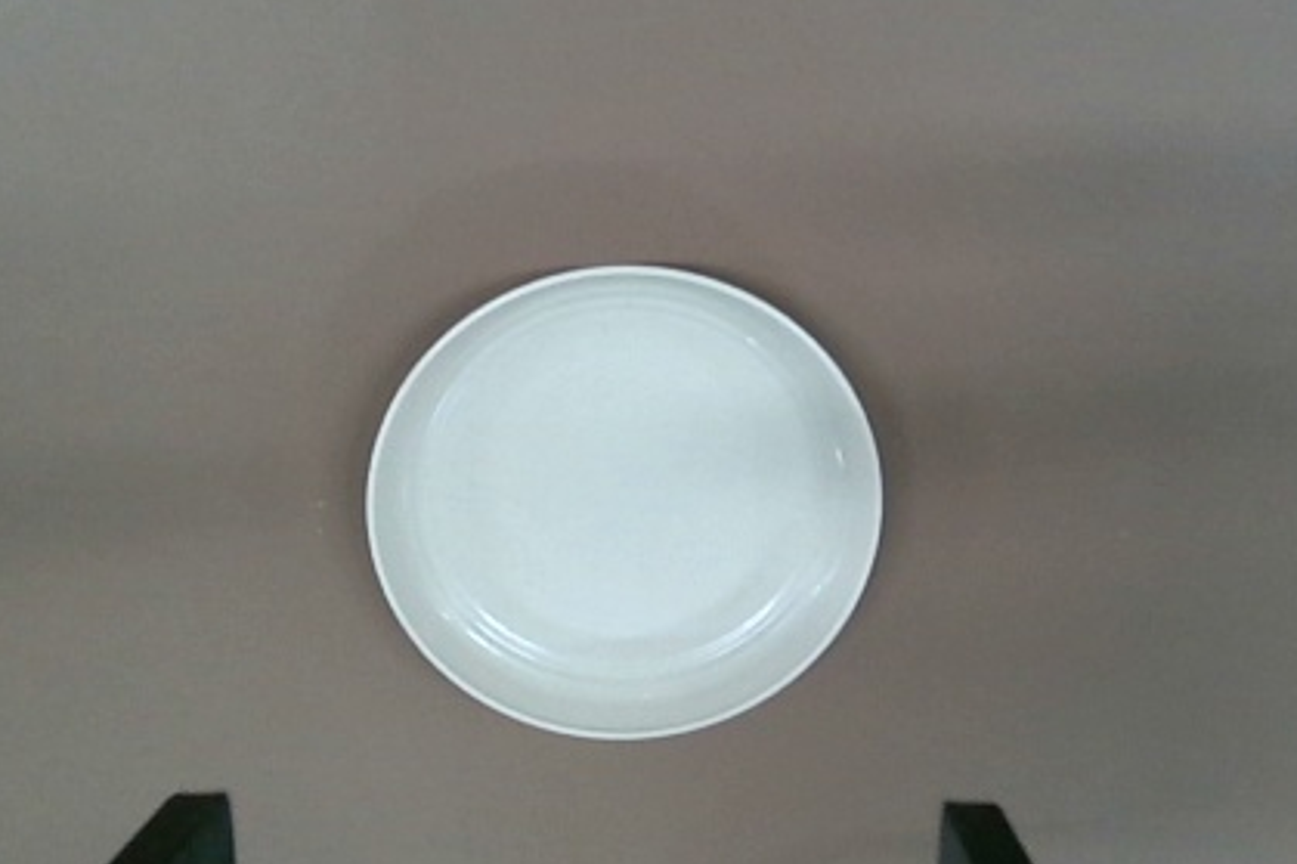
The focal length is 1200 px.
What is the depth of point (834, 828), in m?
0.541
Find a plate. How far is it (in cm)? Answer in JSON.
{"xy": [623, 481], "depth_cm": 47.7}
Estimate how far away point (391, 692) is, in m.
0.508
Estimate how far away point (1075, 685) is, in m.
0.524
